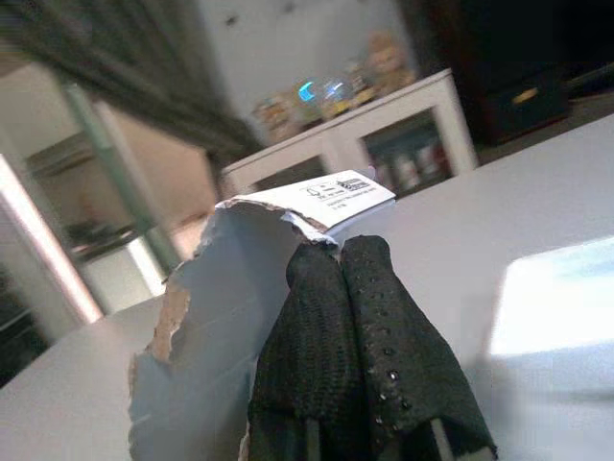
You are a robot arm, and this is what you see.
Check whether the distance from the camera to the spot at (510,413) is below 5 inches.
No
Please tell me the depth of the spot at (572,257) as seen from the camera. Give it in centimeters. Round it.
26
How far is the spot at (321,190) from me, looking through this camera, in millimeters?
132
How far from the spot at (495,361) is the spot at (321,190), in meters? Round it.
0.16
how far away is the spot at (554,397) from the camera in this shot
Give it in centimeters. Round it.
21
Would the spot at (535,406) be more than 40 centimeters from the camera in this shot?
No
